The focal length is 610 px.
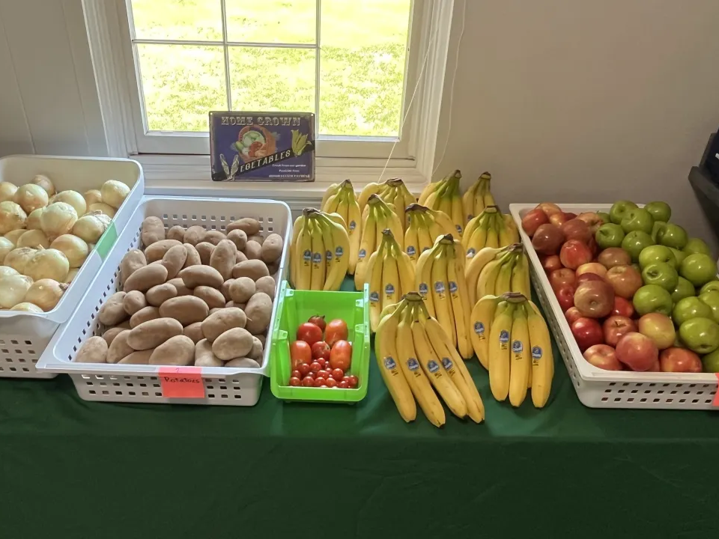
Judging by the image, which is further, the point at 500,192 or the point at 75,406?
the point at 500,192

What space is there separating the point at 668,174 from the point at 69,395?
1599mm

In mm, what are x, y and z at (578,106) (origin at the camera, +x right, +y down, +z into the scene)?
(569, -423, 1587)

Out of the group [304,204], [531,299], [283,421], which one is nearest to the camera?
[283,421]

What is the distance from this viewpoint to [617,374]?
112 centimetres

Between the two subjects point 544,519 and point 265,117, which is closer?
point 544,519

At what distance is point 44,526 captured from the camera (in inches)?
46.6

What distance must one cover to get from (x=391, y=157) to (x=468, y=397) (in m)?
0.89

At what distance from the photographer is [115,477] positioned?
1.14 metres

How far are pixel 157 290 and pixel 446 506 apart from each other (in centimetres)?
74

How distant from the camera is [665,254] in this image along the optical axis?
1.30 meters

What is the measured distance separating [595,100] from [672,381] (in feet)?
2.59

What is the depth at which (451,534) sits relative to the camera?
4.09 ft

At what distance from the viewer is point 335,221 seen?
1.44 meters

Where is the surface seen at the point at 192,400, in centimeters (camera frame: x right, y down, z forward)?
(-31, 25, 114)

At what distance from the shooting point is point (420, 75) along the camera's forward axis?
5.48 feet

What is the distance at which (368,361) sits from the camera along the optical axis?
1156 mm

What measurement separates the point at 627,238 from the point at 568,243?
0.14m

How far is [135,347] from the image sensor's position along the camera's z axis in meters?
1.16

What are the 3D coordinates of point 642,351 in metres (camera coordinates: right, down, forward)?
(0.52, 0.15, 1.13)

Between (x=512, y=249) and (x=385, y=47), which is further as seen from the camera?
(x=385, y=47)

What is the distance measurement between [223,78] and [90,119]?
1.23 ft

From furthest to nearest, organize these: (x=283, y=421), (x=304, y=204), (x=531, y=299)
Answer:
(x=304, y=204) → (x=531, y=299) → (x=283, y=421)
